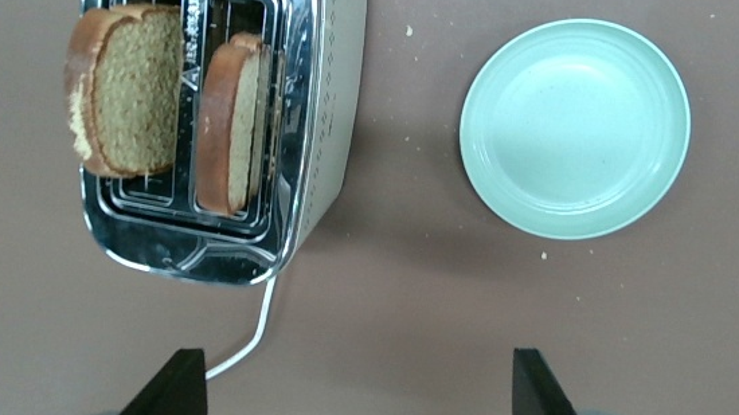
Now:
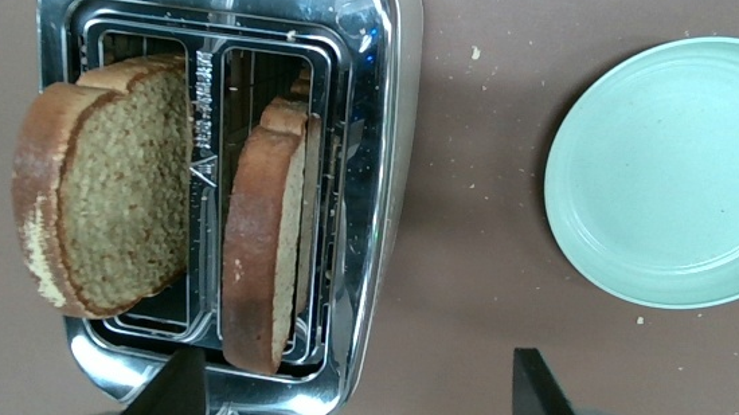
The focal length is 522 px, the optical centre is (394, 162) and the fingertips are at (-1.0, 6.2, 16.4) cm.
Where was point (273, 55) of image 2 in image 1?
[243, 5]
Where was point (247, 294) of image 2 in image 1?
[212, 142]
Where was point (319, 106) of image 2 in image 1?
[269, 35]
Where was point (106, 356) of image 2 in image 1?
[110, 220]
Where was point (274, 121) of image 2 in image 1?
[238, 41]
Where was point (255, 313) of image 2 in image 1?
[217, 159]
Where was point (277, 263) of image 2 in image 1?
[233, 126]
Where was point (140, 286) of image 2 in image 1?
[140, 163]
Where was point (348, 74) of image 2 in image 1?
[289, 12]
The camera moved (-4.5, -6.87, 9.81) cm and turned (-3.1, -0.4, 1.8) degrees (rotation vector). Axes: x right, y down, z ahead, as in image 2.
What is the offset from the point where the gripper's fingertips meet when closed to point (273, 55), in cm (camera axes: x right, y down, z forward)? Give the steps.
Match in image 1: (243, 5)
Lens distortion: small
Without the rotation = (243, 5) rotated by (3.1, 0.4, -1.8) degrees = (239, -21)
Shift in y = -21 - 55 = -76 px
Pixels from centre = -21 - 162 = -183 px
Depth = (focal length × move down - pixels from centre × move ahead) / shift = (522 × (-6.87) - (-183) × 9.81) / (-76) = (-3586.14 - (-1795.23)) / (-76) = -1790.91 / (-76) = 23.6 cm
Right of the camera = (x - centre x) × depth / focal length = (273 - 394) × 23.6 / 522 = -5.5 cm
Down from the camera = (y - centre y) × depth / focal length = (55 - 162) × 23.6 / 522 = -4.8 cm
From the fingertips = (right, down, depth) - fingertips = (-5.5, -4.8, 23.6) - (-1.0, 6.2, 16.4) = (-4.5, -11.0, 7.2) cm
Between the fingers? no
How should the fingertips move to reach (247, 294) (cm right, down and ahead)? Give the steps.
Match in image 1: (212, 142)
Lens distortion: small
Without the rotation = (212, 142) rotated by (3.1, 0.4, -1.8) degrees = (215, 119)
Shift in y = 119 - 294 = -175 px
Pixels from centre = 119 - 162 = -43 px
Depth = (focal length × move down - pixels from centre × move ahead) / shift = (522 × (-6.87) - (-43) × 9.81) / (-175) = (-3586.14 - (-421.83)) / (-175) = -3164.31 / (-175) = 18.1 cm
Right of the camera = (x - centre x) × depth / focal length = (247 - 394) × 18.1 / 522 = -5.1 cm
Down from the camera = (y - centre y) × depth / focal length = (294 - 162) × 18.1 / 522 = 4.6 cm
From the fingertips = (right, down, depth) - fingertips = (-5.1, 4.6, 18.1) - (-1.0, 6.2, 16.4) = (-4.1, -1.6, 1.7) cm
Between the fingers? no
